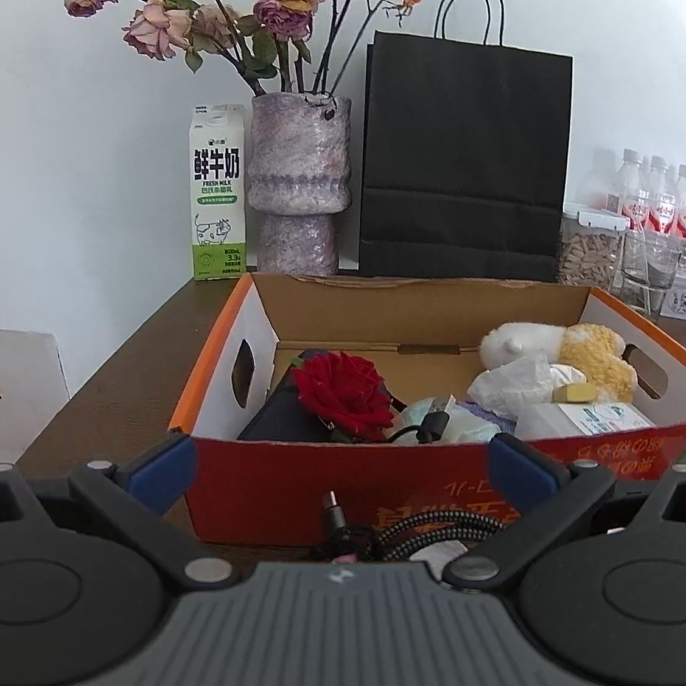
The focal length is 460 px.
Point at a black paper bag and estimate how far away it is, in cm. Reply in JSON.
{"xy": [467, 128], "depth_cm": 49.2}
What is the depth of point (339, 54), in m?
0.54
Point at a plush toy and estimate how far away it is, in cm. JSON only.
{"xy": [588, 347], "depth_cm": 30.0}
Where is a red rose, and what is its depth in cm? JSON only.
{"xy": [341, 391], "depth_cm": 22.5}
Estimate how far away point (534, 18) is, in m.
0.51
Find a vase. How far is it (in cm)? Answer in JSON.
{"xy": [297, 175], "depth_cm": 50.4}
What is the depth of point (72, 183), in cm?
63.6
